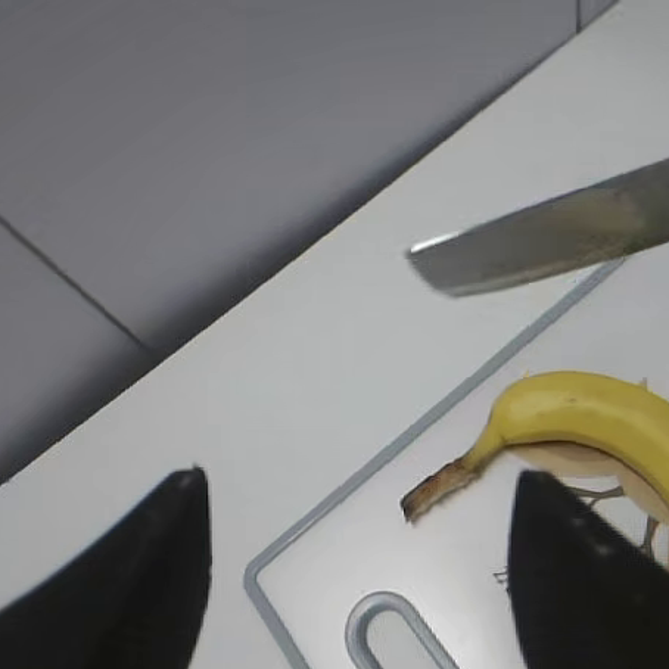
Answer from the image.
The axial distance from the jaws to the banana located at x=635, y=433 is 8.3 inches.
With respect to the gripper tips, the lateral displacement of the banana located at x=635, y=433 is 5.4 inches to the right.
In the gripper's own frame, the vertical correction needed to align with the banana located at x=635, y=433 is 3.8 inches down.
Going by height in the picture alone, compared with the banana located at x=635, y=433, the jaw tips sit lower.
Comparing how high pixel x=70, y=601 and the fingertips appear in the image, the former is lower.
